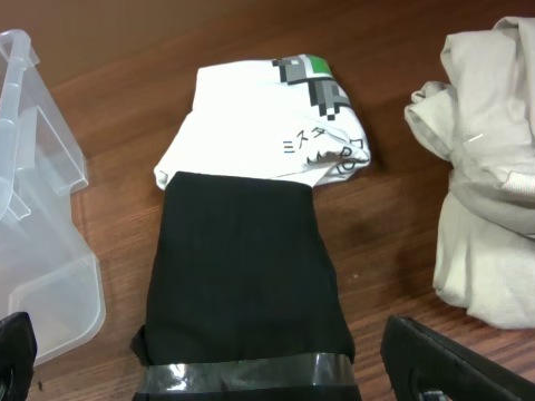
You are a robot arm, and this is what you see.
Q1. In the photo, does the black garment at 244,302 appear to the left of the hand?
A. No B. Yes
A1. A. No

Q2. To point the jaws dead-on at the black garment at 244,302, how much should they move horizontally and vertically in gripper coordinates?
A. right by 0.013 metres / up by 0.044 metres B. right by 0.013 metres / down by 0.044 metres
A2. B. right by 0.013 metres / down by 0.044 metres

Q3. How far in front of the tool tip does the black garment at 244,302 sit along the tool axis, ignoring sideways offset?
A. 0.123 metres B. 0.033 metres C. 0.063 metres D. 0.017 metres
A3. C. 0.063 metres

